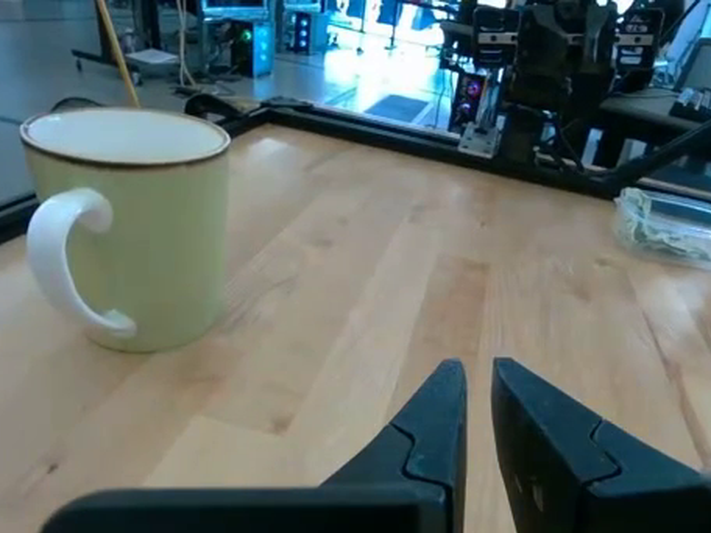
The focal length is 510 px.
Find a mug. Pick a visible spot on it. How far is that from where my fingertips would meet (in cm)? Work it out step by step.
Where the fingertips would meet: pixel (474, 374), depth: about 11.0 cm
Mug: pixel (128, 164), depth: about 23.5 cm
Forward = object depth - fingertip depth = 23.5 - 11.0 = 12.5 cm
Right of the fingertips: about -15.1 cm
Down from the fingertips: about -7.6 cm
Straight-line distance = sqrt(forward^2 + right^2 + down^2) = sqrt(12.5^2 + (-15.1)^2 + (-7.6)^2) = 21.0 cm
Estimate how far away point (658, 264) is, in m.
0.566
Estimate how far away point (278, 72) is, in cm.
512.1
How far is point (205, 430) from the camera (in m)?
0.263
